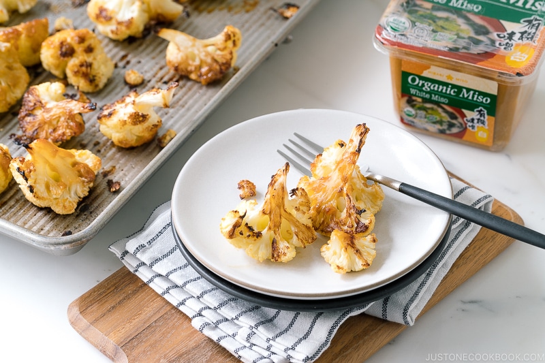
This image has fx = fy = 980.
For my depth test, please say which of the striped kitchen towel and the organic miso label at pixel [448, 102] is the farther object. The organic miso label.
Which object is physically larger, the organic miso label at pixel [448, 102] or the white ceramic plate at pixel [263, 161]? The white ceramic plate.
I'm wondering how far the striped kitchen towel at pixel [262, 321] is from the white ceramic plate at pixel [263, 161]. 117 mm.
